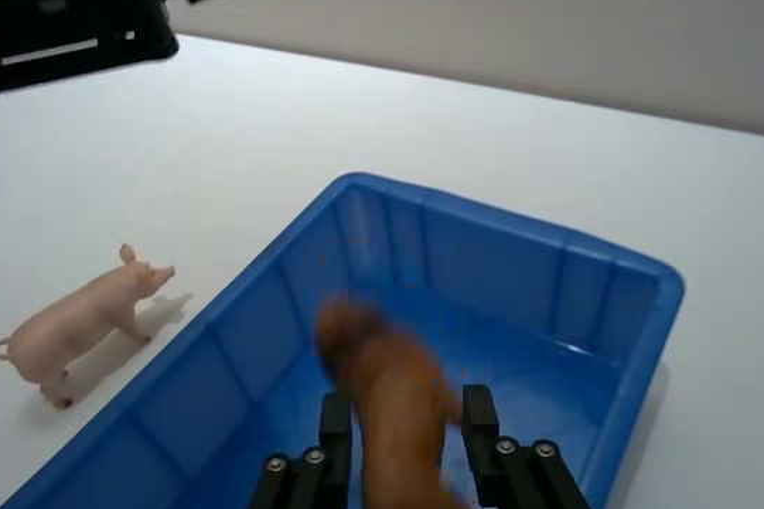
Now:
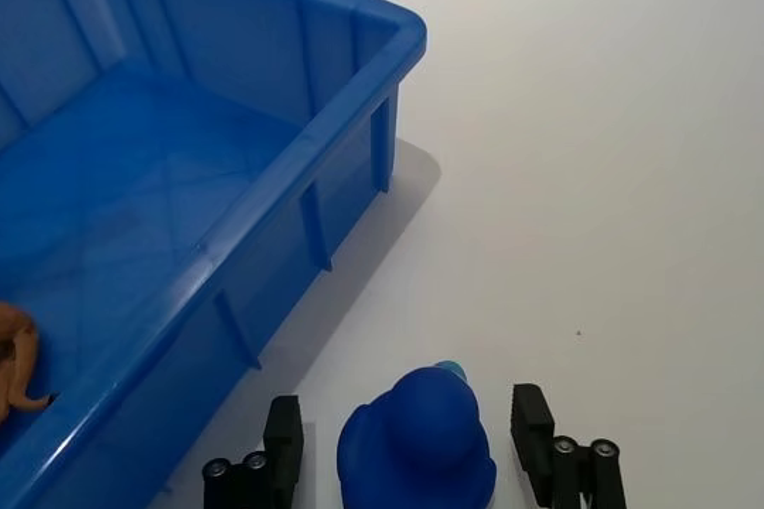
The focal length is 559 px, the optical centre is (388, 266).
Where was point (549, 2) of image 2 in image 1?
[724, 192]
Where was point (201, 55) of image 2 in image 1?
[448, 276]
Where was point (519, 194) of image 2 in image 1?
[748, 395]
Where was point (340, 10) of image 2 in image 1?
[600, 262]
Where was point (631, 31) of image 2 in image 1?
out of view
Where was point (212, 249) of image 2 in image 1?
hidden
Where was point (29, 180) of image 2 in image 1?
[317, 390]
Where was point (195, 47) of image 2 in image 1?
[444, 270]
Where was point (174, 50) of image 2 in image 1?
[421, 269]
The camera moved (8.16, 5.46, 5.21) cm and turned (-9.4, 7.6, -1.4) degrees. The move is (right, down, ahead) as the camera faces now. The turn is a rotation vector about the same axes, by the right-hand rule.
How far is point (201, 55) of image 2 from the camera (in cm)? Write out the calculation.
Match in image 1: (448, 276)
Lens distortion: small
With the camera's turn undone = (448, 276) rotated by (9.4, -7.6, 1.4) degrees = (375, 184)
Shift in x = 375 - 201 = 174 px
Pixels from centre = 375 - 388 = -13 px
Depth = (focal length · move right - pixels from centre · move ahead) / shift = (559 · 8.16 - (-13) · 5.21) / 174 = (4561.44 - (-67.73)) / 174 = 4629.17 / 174 = 26.6 cm
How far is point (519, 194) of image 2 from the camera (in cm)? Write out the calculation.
Match in image 1: (748, 395)
Lens distortion: small
With the camera's turn undone = (748, 395) rotated by (9.4, -7.6, 1.4) degrees = (642, 302)
Shift in x = 642 - 519 = 123 px
Pixels from centre = 642 - 388 = 254 px
Depth = (focal length · move right - pixels from centre · move ahead) / shift = (559 · 8.16 - 254 · 5.21) / 123 = (4561.44 - 1323.34) / 123 = 3238.1 / 123 = 26.3 cm
